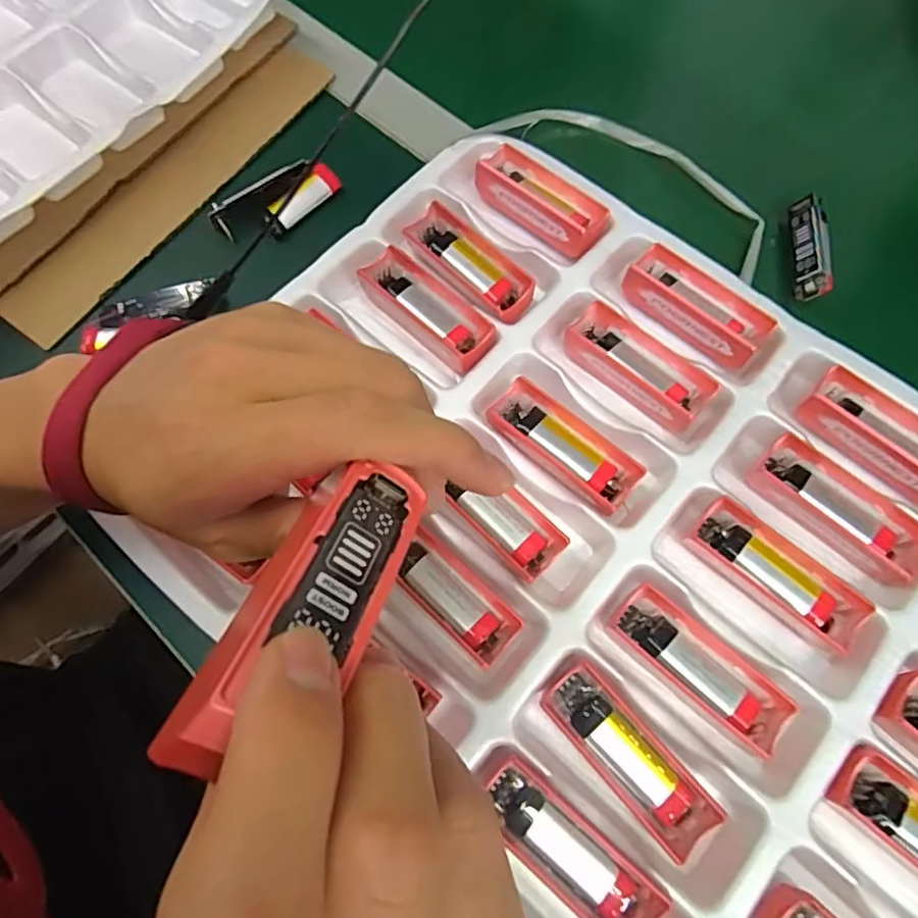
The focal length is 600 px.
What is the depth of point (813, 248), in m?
0.34
